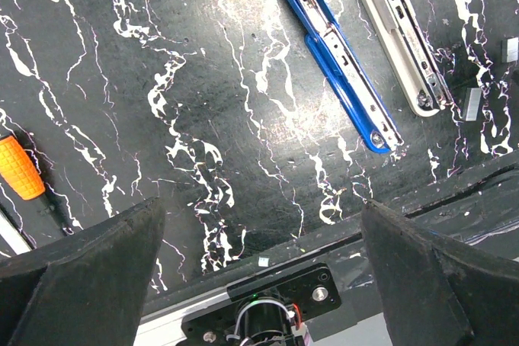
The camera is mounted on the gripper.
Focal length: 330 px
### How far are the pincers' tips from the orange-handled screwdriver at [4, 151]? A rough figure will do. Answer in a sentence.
From the fingertips, the distance to the orange-handled screwdriver at [4, 151] comes to 29cm.

